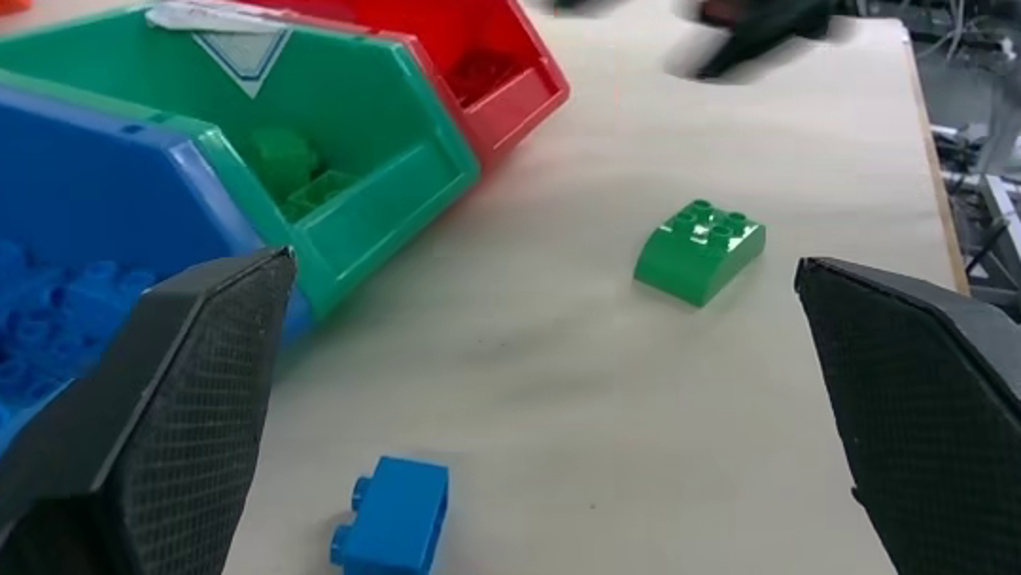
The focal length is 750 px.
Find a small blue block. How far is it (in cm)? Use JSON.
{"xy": [399, 502], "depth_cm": 18.3}
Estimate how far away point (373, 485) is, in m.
0.187
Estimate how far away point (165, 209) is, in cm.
22.4
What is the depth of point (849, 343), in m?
0.089
